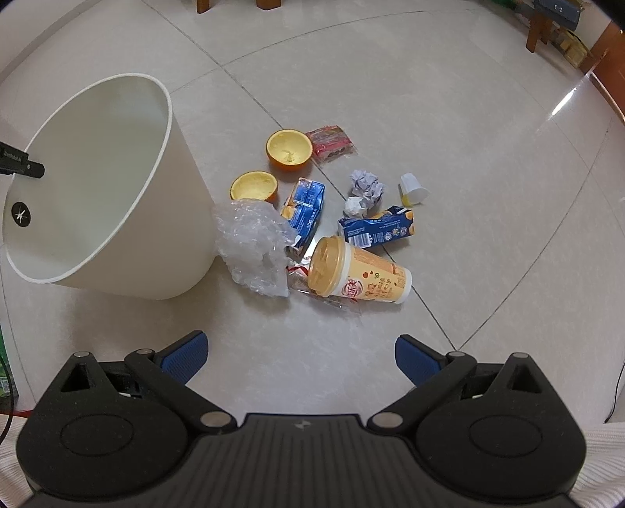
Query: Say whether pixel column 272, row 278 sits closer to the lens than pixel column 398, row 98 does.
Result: yep
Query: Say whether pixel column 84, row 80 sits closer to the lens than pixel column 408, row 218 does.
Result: nope
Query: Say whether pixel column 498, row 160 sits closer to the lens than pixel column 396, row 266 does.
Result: nope
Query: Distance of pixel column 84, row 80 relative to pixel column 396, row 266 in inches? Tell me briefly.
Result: Best guess: 40.0 inches.
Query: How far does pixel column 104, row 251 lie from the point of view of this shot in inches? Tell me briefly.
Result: About 6.9 inches.
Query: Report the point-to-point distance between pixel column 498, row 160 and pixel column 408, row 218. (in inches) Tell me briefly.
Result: roughly 12.9 inches
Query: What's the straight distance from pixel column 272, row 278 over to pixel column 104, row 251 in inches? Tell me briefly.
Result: About 8.4 inches apart.
